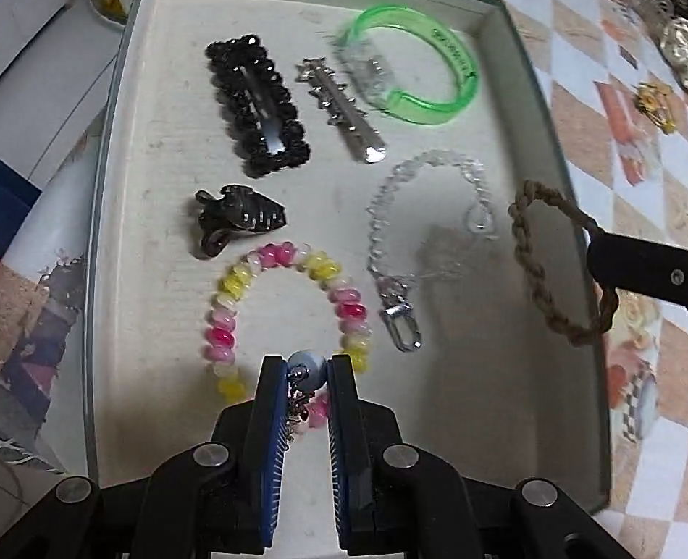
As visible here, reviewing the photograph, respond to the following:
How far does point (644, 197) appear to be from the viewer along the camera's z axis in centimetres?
27.6

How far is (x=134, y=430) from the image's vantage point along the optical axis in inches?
5.90

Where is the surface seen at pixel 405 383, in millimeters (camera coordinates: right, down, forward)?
(26, 44, 185)

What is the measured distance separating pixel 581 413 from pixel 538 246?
0.09 meters

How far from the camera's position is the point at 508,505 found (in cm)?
7.3

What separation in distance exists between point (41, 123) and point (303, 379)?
0.91 m

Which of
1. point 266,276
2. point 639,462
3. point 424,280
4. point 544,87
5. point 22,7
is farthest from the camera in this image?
point 22,7

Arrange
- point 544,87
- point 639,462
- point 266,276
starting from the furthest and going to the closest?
point 544,87, point 639,462, point 266,276

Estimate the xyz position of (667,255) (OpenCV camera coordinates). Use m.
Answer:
(0.109, -0.006, 0.121)

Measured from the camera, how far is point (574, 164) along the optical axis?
10.17 inches

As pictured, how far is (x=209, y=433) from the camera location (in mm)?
158

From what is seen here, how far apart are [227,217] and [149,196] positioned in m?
0.04

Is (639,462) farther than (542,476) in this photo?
Yes

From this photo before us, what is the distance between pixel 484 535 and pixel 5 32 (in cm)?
103.4

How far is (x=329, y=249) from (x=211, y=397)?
7.8 centimetres

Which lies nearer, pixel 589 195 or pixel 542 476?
pixel 542 476

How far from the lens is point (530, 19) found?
293mm

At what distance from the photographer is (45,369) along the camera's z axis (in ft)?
0.49

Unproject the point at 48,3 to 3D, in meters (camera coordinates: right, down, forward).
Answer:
(-0.647, -0.607, 0.684)

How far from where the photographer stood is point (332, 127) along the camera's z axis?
20.4cm

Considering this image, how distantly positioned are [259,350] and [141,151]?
0.332ft

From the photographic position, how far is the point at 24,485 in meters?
0.57
